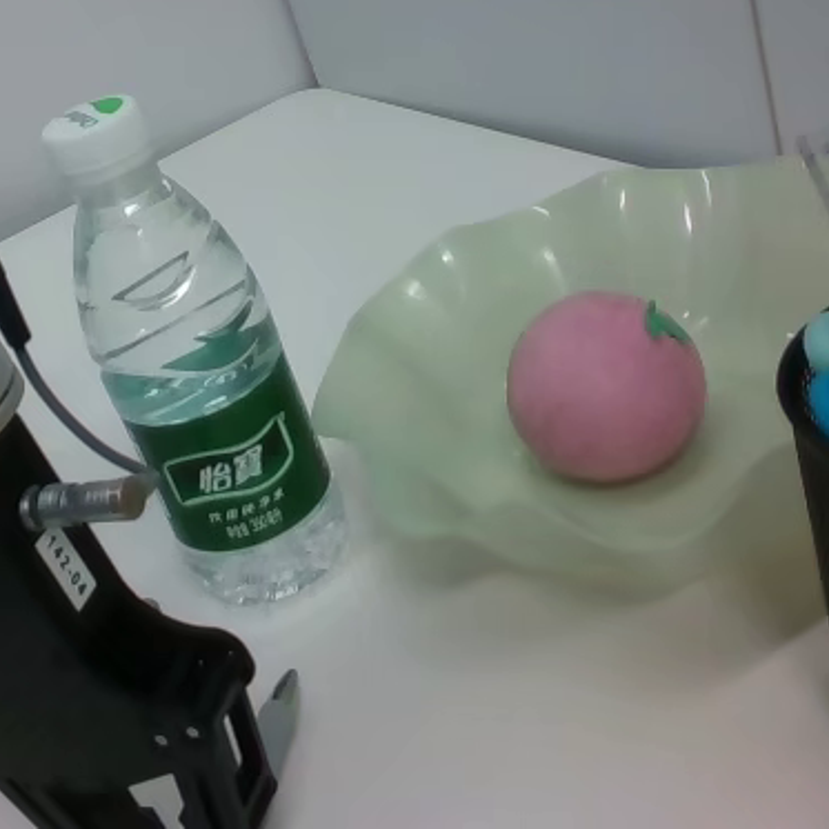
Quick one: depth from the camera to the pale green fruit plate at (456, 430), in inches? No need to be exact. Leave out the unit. 19
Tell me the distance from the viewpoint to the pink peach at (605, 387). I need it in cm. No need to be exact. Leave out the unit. 43
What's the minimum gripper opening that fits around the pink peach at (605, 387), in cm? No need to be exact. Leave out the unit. 6
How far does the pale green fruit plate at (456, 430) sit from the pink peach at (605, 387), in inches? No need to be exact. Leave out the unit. 3
